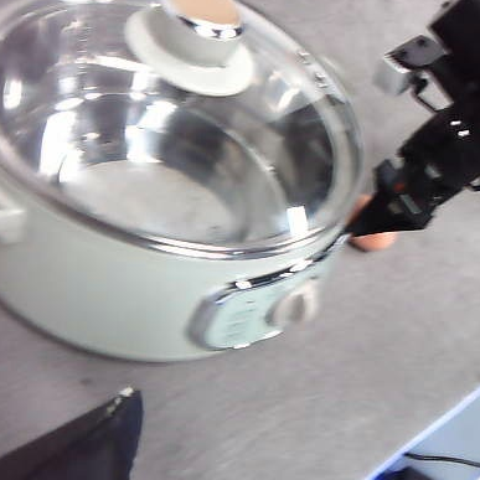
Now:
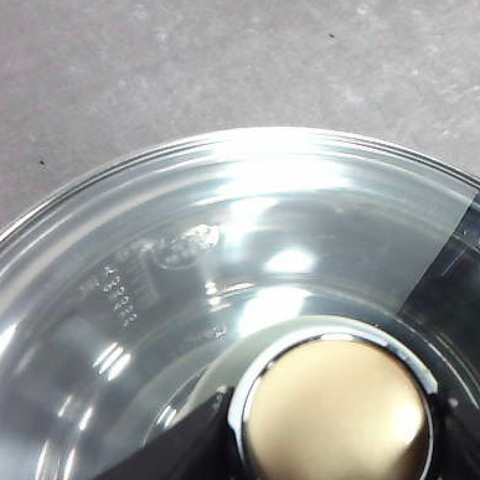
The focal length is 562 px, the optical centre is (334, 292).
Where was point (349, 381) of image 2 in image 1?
out of view
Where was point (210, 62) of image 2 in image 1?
out of view
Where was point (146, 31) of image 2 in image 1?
out of view
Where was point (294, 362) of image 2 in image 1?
out of view
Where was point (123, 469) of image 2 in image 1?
on the gripper
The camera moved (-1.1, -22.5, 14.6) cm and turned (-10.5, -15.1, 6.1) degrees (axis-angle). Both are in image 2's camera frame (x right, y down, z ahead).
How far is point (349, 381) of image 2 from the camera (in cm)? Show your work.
Match in image 1: out of view, so can't triangulate
Depth: about 11.5 cm
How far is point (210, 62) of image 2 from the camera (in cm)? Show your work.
Match in image 1: out of view, so can't triangulate
Depth: about 40.1 cm
